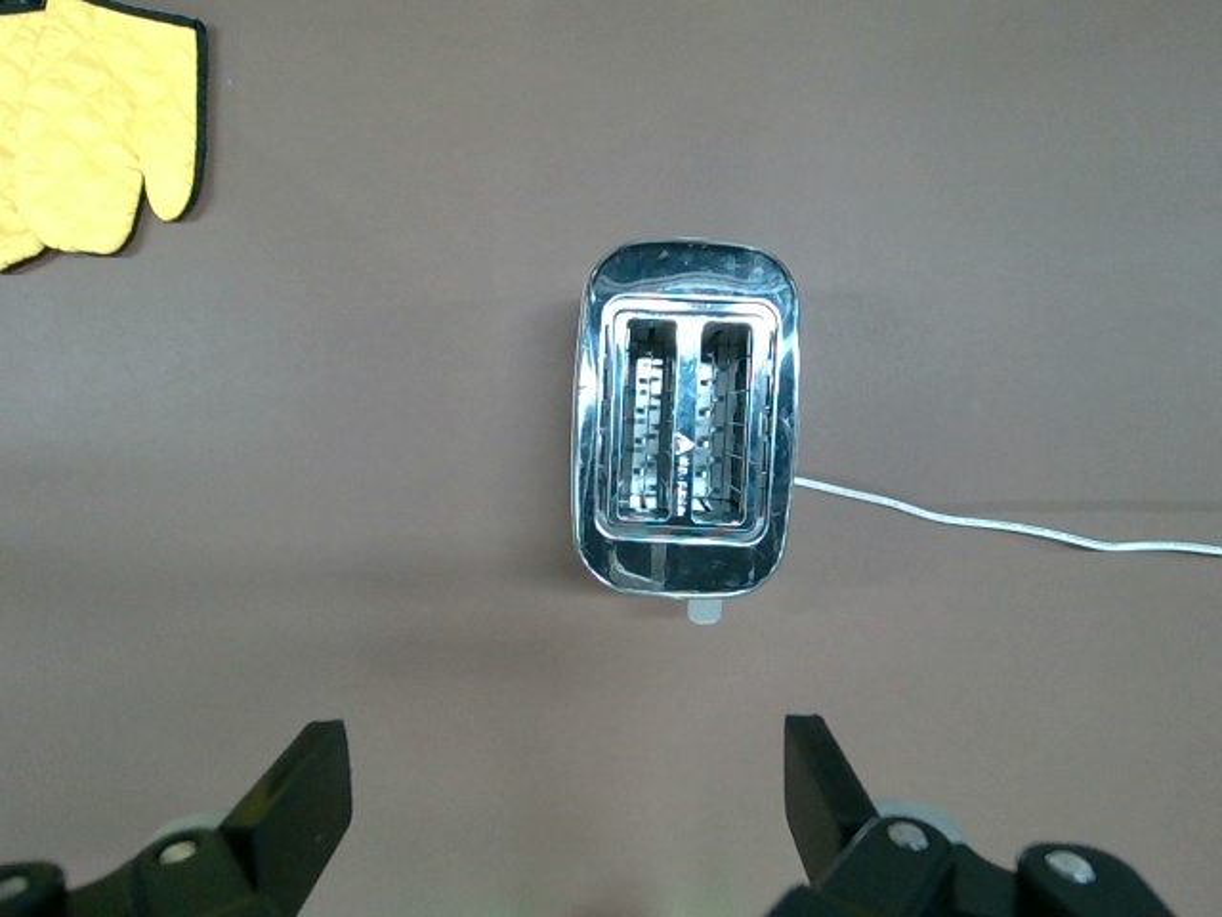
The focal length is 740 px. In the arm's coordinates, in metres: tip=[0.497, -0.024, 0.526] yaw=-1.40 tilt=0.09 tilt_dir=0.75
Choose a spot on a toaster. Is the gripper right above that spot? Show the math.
Toaster: pixel (682, 440)
Where the gripper would land: (620, 525)
Gap right in the image ≈ 0.046 m
Gap up in the image ≈ 0.058 m
Image right, in the arm's axes = (cos(yaw), sin(yaw)) = (cos(-1.40), sin(-1.40)) = (0.170, -0.985)
Image up, in the arm's axes = (-sin(yaw), cos(yaw)) = (0.985, 0.170)
Move = gap right × image right + gap up × image up = 0.046 × (0.170, -0.985) + 0.058 × (0.985, 0.170) = (0.065, -0.035) m
Goal = tip + move = (0.497, -0.024) + (0.065, -0.035) = (0.562, -0.059) m
Distance to move = √(0.065² + (-0.035)²) = 0.074 m
Lined up (within 0.02 m)? 0.074 ≥ 0.02, so no
